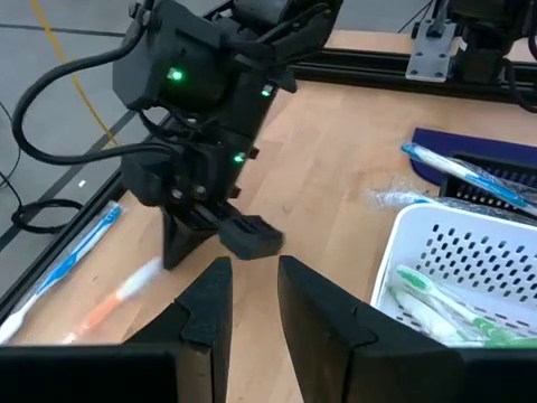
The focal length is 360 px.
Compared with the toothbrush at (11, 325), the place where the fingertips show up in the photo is higher.
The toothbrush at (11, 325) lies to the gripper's left.
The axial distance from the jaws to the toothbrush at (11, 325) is 181 mm.
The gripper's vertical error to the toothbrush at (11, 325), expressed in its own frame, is 165 mm down.
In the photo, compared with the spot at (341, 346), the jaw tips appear higher.
